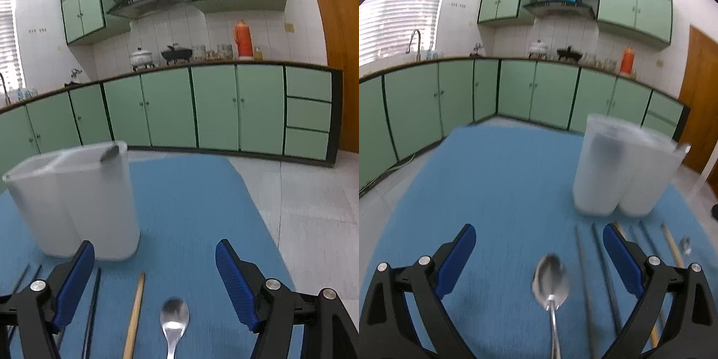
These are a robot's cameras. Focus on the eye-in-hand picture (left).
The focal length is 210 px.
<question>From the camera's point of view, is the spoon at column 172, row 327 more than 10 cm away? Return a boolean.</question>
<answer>True</answer>
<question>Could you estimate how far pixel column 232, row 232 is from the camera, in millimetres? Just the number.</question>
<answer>259</answer>
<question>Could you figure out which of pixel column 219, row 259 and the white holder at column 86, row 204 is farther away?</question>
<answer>white holder at column 86, row 204</answer>
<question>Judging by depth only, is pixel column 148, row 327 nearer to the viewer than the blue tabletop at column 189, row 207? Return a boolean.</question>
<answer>True</answer>
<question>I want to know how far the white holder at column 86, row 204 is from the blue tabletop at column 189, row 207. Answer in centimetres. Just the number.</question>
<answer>16.4</answer>
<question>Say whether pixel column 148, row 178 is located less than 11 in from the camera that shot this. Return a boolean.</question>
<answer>False</answer>
